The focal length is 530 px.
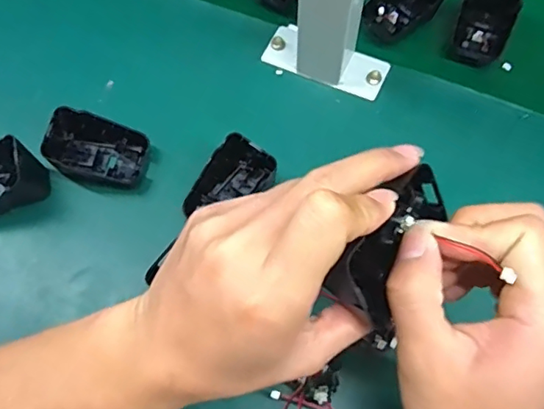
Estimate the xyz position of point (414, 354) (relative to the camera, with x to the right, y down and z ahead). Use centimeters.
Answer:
(5.9, 6.2, 22.1)

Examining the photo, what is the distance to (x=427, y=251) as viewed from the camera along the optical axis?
0.745ft

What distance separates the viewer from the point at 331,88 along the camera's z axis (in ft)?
1.457

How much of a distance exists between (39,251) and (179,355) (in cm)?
22.7

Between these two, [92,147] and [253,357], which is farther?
[92,147]

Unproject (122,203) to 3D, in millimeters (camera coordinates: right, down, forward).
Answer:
(-116, -1, 414)

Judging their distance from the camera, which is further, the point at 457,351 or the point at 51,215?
the point at 51,215

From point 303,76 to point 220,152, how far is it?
0.114 m

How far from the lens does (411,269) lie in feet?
0.734

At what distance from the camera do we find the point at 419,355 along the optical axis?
8.64 inches

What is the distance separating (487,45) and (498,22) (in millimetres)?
21

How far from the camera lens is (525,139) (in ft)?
1.416

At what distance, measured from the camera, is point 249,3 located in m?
0.532

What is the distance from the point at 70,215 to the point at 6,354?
0.174 metres

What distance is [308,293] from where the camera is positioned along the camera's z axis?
7.67 inches

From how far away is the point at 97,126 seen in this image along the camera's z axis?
1.355 feet

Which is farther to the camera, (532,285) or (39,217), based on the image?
(39,217)

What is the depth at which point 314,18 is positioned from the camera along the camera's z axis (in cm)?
38.0

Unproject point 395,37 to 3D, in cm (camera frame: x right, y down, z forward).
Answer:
(10.7, -14.5, 46.3)

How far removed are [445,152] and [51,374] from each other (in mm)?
341

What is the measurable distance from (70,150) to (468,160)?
322 millimetres
